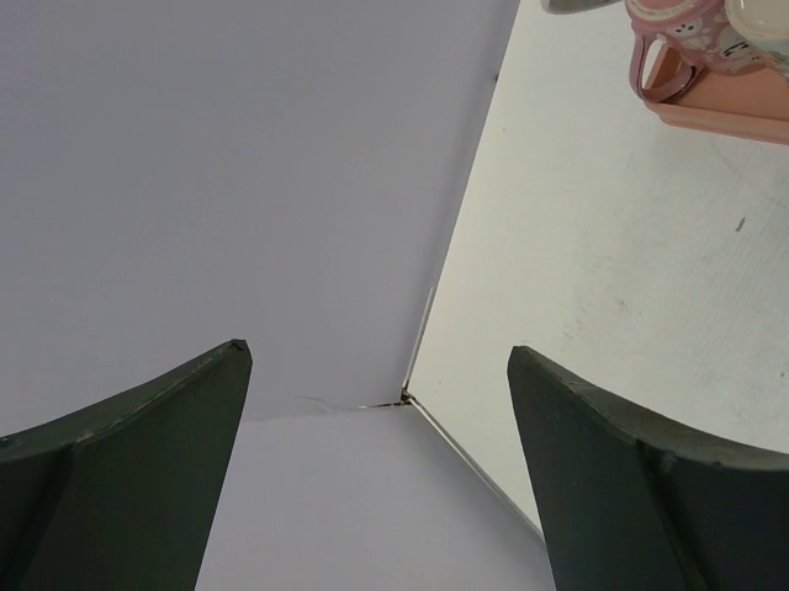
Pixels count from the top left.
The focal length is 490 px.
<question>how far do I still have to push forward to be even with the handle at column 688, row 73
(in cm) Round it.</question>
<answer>about 33 centimeters</answer>
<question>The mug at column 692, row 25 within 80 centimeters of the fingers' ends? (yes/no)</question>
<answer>yes</answer>
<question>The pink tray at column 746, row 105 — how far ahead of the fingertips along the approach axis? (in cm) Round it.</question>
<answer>about 29 centimeters</answer>
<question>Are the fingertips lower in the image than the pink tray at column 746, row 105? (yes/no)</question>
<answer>yes</answer>
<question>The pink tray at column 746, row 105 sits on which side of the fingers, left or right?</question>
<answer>right</answer>
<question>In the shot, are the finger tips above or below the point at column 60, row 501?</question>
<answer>above</answer>
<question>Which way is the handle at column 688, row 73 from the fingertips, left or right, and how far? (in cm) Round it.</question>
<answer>25 centimeters right</answer>
